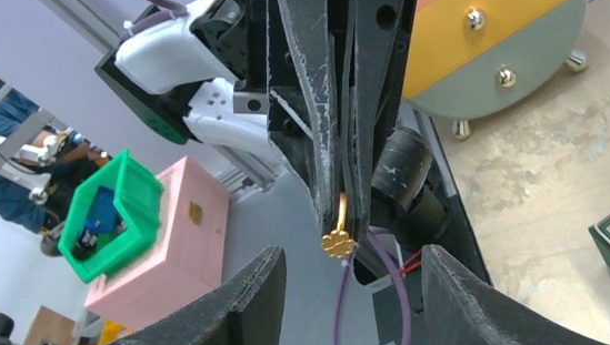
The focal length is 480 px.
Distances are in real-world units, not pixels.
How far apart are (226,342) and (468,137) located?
56.3cm

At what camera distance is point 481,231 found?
49.5 centimetres

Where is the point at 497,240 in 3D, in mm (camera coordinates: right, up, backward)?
(198, -69, -475)

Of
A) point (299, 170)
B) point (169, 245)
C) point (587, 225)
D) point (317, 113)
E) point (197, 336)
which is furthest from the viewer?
point (169, 245)

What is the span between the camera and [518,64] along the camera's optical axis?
20.50 inches

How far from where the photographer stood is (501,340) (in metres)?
0.071

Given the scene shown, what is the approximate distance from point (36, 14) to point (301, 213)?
1.646 feet

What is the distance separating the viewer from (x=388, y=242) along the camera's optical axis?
571mm

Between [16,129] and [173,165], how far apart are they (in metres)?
0.438

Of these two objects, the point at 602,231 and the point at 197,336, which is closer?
the point at 197,336

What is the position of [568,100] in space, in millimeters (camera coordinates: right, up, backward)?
(298, 83, -523)

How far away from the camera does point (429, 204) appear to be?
0.497 metres

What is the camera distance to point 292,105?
0.644 ft

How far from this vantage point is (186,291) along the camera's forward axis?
70.2 centimetres

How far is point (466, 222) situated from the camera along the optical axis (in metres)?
0.514

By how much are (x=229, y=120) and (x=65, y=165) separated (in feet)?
3.686

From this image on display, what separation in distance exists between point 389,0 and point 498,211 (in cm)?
37.8

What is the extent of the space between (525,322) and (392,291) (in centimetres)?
44.9

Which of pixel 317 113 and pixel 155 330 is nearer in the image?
pixel 155 330

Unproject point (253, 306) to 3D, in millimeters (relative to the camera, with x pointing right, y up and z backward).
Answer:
(-10, -28, -100)

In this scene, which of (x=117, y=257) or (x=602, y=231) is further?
(x=117, y=257)

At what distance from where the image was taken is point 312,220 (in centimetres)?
68.9

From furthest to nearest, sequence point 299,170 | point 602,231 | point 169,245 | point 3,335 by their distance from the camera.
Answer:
point 3,335 → point 169,245 → point 602,231 → point 299,170
